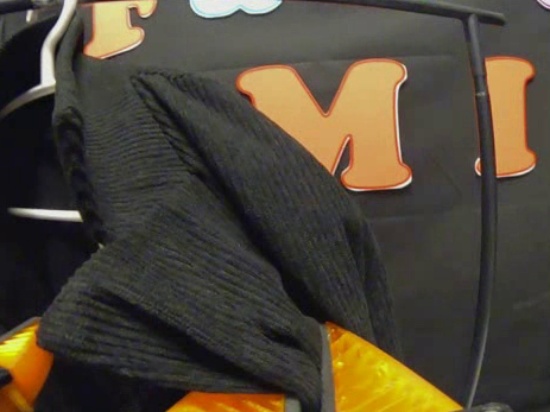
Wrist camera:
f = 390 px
Quick one: depth of the spot at (240, 59)? No need to be exact. -> Somewhere near 799 mm.
Camera-wise, the spot at (480, 96) or the spot at (520, 116), which is closer? -> The spot at (480, 96) is nearer.
Has the spot at (501, 327) got more than 600 mm of space between it and the camera? -> yes
Camera-to-spot at (131, 170) range? No need to be exact. -> It's roughly 168 mm from the lens.
Quick one: the spot at (141, 338) nearer the lens than the spot at (531, 162)? -> yes
